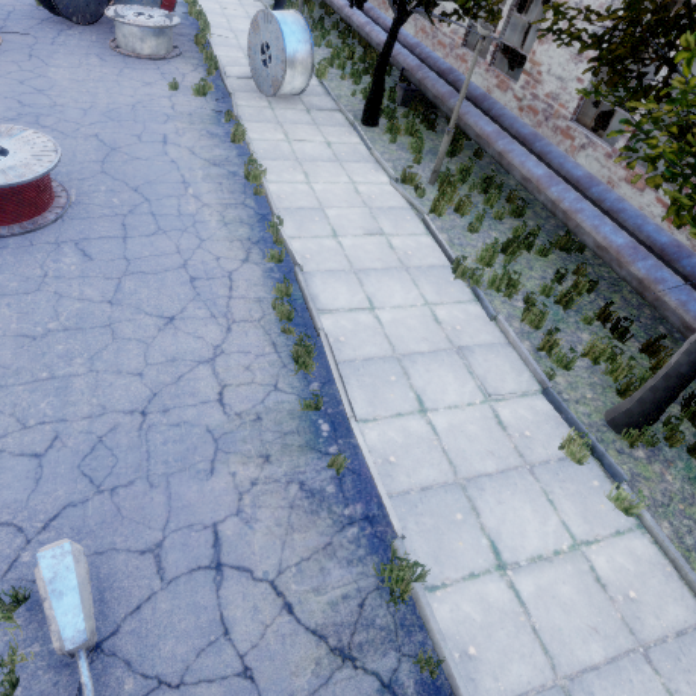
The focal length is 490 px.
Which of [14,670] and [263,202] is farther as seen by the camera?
[263,202]

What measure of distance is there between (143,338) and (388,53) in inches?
385

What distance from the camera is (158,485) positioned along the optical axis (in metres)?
5.16

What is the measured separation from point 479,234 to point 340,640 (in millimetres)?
7964

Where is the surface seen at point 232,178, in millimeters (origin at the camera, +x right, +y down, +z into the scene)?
(-2393, -3538, 9715)

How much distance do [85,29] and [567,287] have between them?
15.9 m

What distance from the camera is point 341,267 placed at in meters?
8.37

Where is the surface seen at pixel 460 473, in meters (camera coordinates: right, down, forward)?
(1.34, 1.49, 6.04)

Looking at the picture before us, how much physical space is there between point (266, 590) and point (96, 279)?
4.97m

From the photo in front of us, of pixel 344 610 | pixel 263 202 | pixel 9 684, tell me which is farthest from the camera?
pixel 263 202

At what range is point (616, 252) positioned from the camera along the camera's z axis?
834 cm

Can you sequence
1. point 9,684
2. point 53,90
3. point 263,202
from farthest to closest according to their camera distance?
1. point 53,90
2. point 263,202
3. point 9,684

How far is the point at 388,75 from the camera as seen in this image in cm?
1638

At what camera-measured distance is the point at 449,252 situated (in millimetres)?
9107

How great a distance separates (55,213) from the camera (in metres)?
7.76

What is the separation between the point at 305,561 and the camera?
4971mm

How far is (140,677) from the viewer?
4.09 metres

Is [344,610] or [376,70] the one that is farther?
[376,70]

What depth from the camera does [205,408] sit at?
5906mm

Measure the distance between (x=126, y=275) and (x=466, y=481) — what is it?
5604 mm

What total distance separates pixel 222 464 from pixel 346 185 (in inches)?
279

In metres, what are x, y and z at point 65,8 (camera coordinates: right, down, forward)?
(-8.51, -10.26, 13.58)

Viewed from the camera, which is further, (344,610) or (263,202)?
(263,202)
